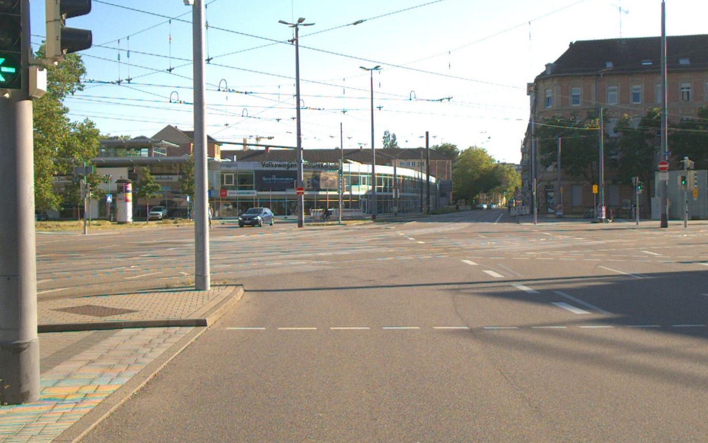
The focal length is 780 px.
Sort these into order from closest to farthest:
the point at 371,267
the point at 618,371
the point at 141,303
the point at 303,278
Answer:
1. the point at 618,371
2. the point at 141,303
3. the point at 303,278
4. the point at 371,267

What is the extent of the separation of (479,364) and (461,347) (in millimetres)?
916

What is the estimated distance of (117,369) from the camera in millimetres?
7461

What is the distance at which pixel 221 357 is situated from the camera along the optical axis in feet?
27.1

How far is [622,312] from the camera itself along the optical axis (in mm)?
12270

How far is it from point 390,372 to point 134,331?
3.74 metres

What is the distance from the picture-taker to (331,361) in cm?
806

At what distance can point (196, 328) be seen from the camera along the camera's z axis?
9939 millimetres

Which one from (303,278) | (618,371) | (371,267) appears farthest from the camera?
(371,267)

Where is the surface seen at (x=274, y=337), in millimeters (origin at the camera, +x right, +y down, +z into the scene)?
(-964, 1340, 9483)

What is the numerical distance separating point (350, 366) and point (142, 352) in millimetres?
2250

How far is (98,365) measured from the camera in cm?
763

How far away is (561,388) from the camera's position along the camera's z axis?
23.0ft

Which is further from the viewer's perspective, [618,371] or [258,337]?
[258,337]

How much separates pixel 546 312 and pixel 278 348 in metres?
5.15

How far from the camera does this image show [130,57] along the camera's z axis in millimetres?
25206

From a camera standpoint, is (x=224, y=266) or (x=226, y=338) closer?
(x=226, y=338)

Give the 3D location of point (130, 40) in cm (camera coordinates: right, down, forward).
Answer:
(-730, -562, 2531)

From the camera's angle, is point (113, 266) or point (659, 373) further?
point (113, 266)

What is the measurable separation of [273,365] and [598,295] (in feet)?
28.5

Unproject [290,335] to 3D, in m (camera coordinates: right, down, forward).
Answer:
(-0.78, 1.33, 9.66)

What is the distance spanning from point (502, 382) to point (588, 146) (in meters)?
76.3

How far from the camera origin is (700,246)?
29358mm
